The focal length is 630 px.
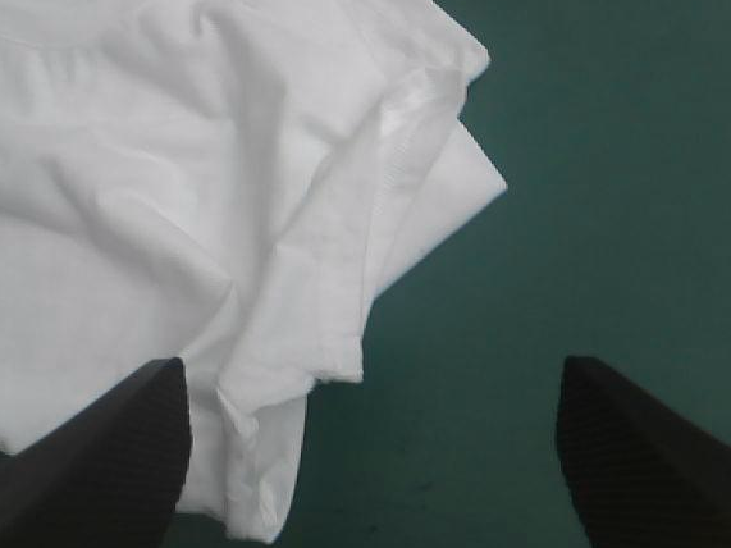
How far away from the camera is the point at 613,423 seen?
0.10 meters

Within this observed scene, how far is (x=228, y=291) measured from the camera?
0.33 m

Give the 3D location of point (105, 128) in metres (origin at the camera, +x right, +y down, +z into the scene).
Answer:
(-0.138, -0.077, 0.332)

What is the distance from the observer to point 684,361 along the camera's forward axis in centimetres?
34.6

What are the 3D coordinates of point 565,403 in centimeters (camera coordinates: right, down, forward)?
(3.7, 2.4, 12.0)

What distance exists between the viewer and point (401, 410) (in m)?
0.33

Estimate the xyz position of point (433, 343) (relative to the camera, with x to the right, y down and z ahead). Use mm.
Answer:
(36, 37, 337)

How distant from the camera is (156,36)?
338 millimetres

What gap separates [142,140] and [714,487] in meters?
0.32

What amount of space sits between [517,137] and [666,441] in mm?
284

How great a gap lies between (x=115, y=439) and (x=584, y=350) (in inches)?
11.55

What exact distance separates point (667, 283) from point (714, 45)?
144mm

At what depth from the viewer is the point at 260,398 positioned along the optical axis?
318 mm

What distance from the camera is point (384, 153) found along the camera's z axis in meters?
0.34

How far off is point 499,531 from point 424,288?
0.418 ft

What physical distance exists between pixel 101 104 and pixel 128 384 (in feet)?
0.89

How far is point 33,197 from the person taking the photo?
1.068 feet

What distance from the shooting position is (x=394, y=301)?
337mm
